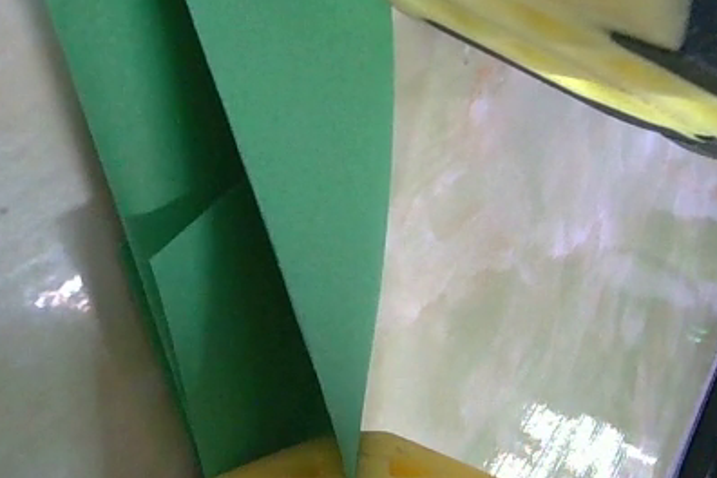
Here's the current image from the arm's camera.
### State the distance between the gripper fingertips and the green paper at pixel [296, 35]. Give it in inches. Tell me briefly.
Straight-line range from the fingertips to the green paper at pixel [296, 35]: 2.1 inches.

